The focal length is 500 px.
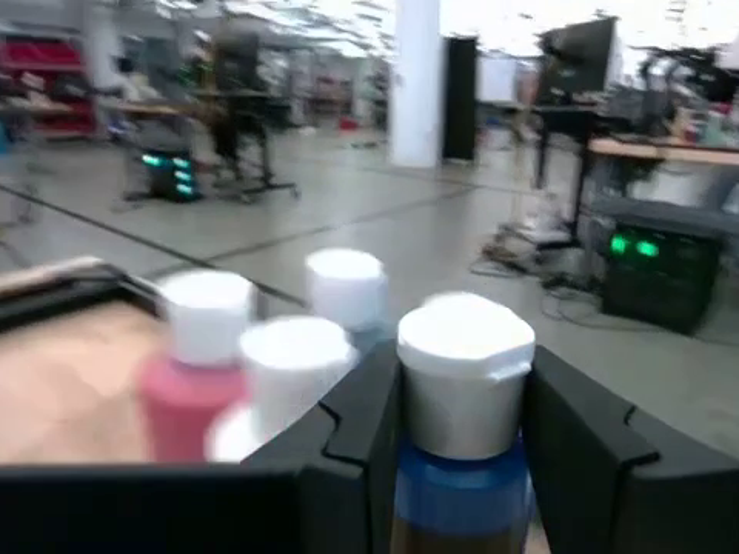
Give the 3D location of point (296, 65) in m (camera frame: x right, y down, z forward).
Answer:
(-0.888, -2.619, 6.273)

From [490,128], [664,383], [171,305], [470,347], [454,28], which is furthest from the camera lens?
[490,128]

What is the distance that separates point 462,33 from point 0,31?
4734 mm

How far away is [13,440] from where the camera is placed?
354 mm

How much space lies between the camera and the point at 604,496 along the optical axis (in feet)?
0.203

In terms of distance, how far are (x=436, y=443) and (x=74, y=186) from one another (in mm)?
5766

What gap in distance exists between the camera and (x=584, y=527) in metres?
0.068

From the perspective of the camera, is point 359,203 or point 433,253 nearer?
point 433,253

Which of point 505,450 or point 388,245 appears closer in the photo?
point 505,450

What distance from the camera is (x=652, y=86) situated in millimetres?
2715

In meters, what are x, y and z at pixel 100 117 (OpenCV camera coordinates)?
(-3.078, -1.837, 6.006)

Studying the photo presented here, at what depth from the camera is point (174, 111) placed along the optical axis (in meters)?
4.601

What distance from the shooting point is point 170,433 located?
157mm

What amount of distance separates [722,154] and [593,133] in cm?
81.6

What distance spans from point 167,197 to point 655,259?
3985 mm

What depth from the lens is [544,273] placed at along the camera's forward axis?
10.174 ft

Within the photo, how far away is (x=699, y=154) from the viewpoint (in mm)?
2289
